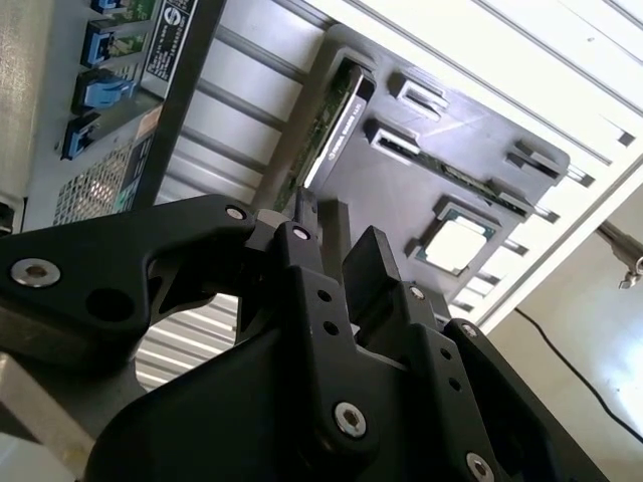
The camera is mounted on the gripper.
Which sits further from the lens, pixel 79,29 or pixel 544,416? pixel 79,29
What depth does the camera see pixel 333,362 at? approximately 0.070 metres
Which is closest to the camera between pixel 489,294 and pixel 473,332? pixel 473,332
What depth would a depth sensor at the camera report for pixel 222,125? approximately 0.307 metres
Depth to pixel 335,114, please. approximately 0.228 metres
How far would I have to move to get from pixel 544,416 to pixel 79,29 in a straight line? approximately 0.182 metres
